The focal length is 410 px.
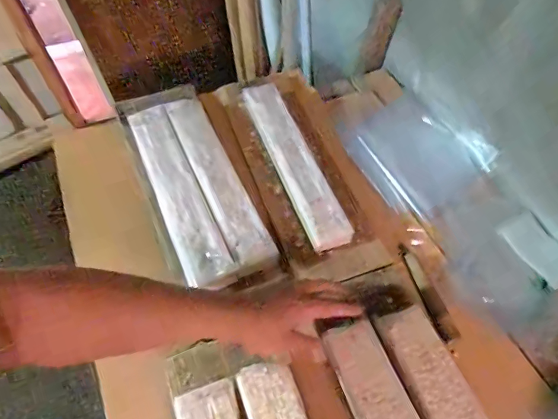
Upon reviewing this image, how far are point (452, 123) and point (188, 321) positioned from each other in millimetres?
629

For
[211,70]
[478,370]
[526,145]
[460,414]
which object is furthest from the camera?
[211,70]

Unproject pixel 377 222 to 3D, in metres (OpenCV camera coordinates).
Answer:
(0.161, 0.022, 0.669)

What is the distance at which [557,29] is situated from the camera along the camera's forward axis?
598mm

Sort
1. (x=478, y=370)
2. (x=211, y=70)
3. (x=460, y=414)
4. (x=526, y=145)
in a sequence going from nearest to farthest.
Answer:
1. (x=460, y=414)
2. (x=478, y=370)
3. (x=526, y=145)
4. (x=211, y=70)

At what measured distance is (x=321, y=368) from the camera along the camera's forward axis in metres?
0.511

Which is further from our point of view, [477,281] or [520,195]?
[520,195]

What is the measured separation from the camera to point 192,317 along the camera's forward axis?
46.2 centimetres

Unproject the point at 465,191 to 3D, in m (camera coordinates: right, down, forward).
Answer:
(0.352, -0.034, 0.762)

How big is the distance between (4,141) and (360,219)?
62.68 inches

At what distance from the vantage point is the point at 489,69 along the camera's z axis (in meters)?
0.722

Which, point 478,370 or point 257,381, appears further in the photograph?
point 478,370

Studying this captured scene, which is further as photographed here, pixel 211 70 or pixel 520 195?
pixel 211 70

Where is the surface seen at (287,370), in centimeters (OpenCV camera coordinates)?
(1.1, 19.6, 50.7)

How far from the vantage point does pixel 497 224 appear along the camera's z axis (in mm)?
716

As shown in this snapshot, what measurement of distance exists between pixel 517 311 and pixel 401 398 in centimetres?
25.3

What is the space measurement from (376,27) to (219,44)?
2.026 feet

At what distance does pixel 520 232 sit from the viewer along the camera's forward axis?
68.9 centimetres

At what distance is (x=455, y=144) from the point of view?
2.593 ft

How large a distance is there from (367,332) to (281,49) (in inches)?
43.77

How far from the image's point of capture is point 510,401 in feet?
1.826

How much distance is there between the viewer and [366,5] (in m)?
1.154

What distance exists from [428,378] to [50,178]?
1748mm
